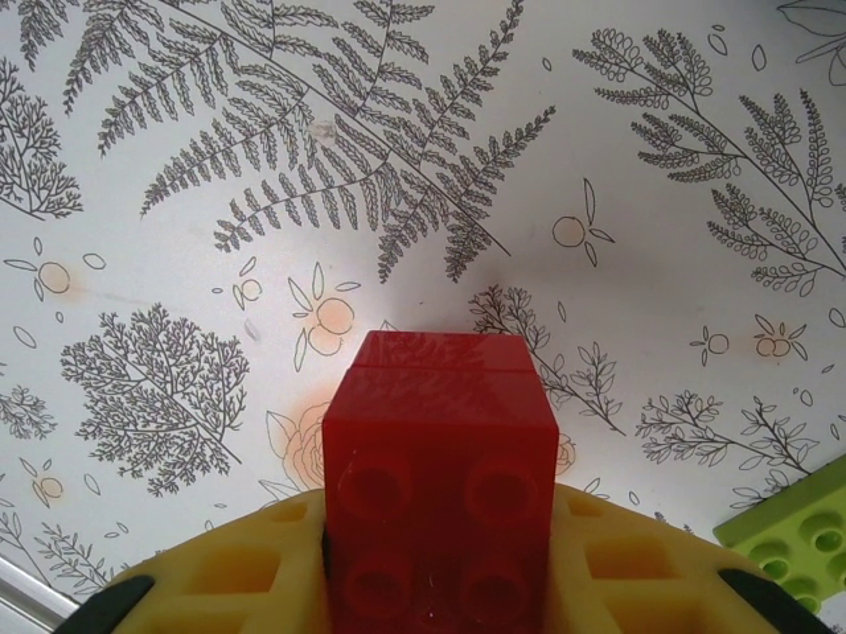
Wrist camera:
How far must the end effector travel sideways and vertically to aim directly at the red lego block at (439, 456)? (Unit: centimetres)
0.1 centimeters to the right, 2.1 centimeters up
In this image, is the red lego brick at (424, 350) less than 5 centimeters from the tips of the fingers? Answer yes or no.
yes
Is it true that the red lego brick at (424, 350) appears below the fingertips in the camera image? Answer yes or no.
no
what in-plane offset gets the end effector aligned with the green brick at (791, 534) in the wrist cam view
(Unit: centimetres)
10.2 centimeters to the right, 4.6 centimeters down
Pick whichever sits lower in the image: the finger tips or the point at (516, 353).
the finger tips
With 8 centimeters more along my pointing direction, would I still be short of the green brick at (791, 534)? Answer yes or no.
no
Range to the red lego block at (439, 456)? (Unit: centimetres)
7.7 centimeters
